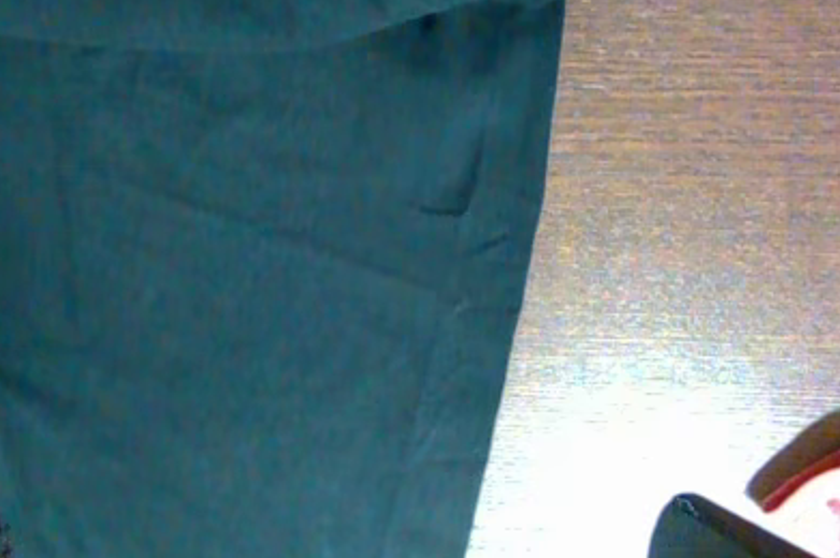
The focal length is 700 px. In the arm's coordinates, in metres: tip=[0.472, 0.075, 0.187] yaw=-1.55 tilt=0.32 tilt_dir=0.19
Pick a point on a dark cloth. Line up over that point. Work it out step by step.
Dark cloth: pixel (97, 144)
Going straight down, the gripper lands at: (355, 305)
Error right in the image ~ -0.106 m
Error up in the image ~ 0.065 m
Image right, in the arm's axes = (cos(yaw), sin(yaw)) = (cos(-1.55), sin(-1.55)) = (0.021, -1.000)
Image up, in the arm's axes = (-sin(yaw), cos(yaw)) = (1.000, 0.021)
Move = error right * image right + error up * image up = -0.106 * (0.021, -1.000) + 0.065 * (1.000, 0.021) = (0.063, 0.107) m
Target = tip + move = (0.472, 0.075) + (0.063, 0.107) = (0.535, 0.182) m
Length of the move = sqrt(0.063**2 + 0.107**2) = 0.124 m
Lined up to begin with (within 0.02 m)? 0.124 >= 0.02, so no
